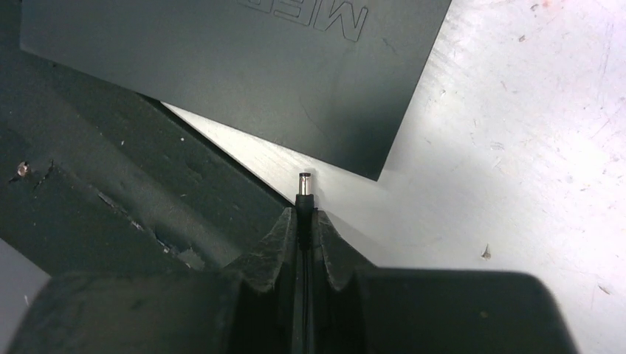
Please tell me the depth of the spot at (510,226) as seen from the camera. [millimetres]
138 millimetres
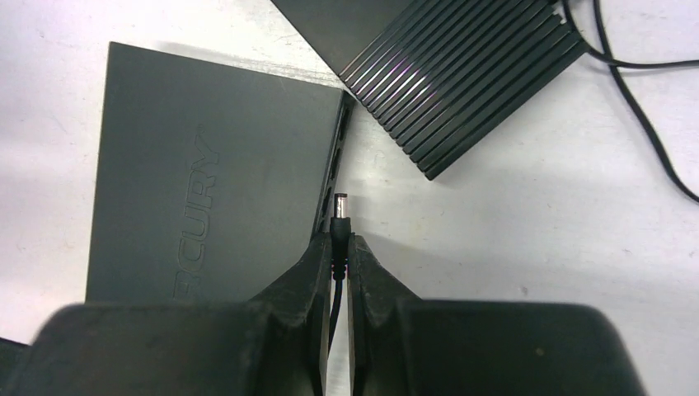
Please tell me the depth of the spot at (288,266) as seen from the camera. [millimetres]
141 millimetres
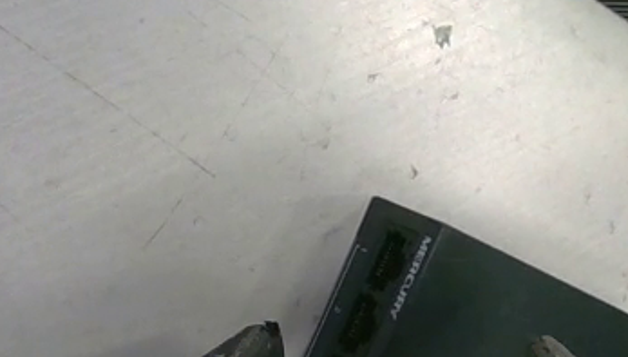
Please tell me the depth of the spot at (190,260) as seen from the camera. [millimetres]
158 millimetres
